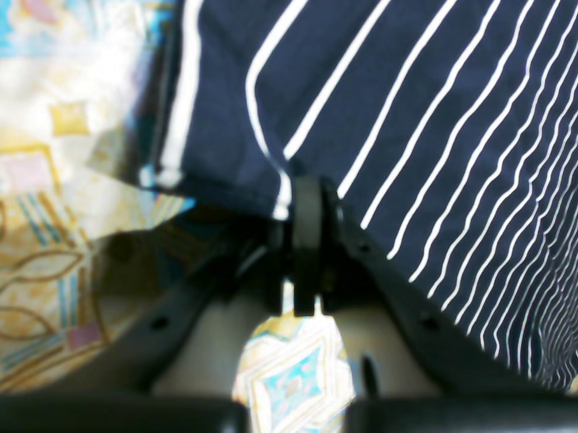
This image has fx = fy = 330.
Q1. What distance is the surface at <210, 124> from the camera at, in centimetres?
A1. 9.8 centimetres.

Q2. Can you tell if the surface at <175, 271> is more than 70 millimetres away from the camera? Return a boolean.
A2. True

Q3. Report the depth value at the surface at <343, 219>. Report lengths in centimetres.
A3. 9.6 centimetres.

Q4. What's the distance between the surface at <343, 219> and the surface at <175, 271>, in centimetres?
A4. 6.2 centimetres.

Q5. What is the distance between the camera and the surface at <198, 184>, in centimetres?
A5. 9.6 centimetres.

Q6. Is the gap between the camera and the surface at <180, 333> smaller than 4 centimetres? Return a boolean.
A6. False

